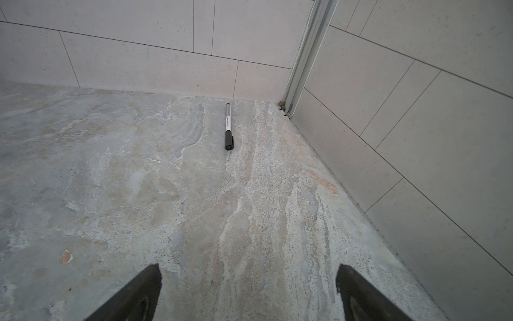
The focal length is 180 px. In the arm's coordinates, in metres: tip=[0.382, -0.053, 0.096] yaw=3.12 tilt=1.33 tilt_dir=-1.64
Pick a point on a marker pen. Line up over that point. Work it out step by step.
Marker pen: pixel (228, 138)
Where the gripper would land: (232, 311)
Error right in the image ≈ -0.027 m
Error up in the image ≈ 0.212 m
Image right, in the arm's axes = (cos(yaw), sin(yaw)) = (cos(3.12), sin(3.12)) = (-1.000, 0.022)
Image up, in the arm's axes = (-sin(yaw), cos(yaw)) = (-0.022, -1.000)
Move = error right · image right + error up · image up = -0.027 · (-1.000, 0.022) + 0.212 · (-0.022, -1.000) = (0.022, -0.213) m
Target = tip + move = (0.382, -0.053) + (0.022, -0.213) = (0.404, -0.266) m
Length of the move = √(0.022² + (-0.213)²) = 0.214 m
Lined up already (within 0.02 m)? 0.214 ≥ 0.02, so no
